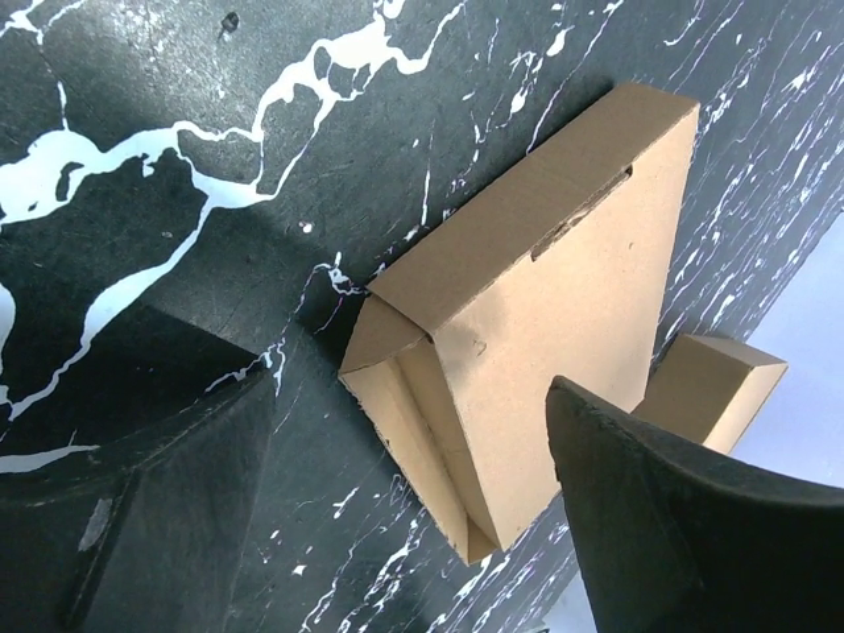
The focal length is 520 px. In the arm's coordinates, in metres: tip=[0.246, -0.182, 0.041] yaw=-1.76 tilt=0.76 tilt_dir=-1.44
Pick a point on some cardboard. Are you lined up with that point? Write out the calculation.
Cardboard: at (537, 286)
Spot straight below the gripper: (379, 363)
Error right in the picture: about 0.050 m
Error up in the picture: about 0.015 m
Picture right, in the arm's axes = (cos(yaw), sin(yaw)) = (cos(-1.76), sin(-1.76)) = (-0.188, -0.982)
Picture up, in the arm's axes = (-sin(yaw), cos(yaw)) = (0.982, -0.188)
Move = error right * picture right + error up * picture up = 0.050 * (-0.188, -0.982) + 0.015 * (0.982, -0.188) = (0.005, -0.052) m
Target = tip + move = (0.246, -0.182) + (0.005, -0.052) = (0.251, -0.234) m
Distance to move = sqrt(0.005^2 + (-0.052)^2) = 0.052 m
Lined up (within 0.02 m)? 0.052 >= 0.02, so no
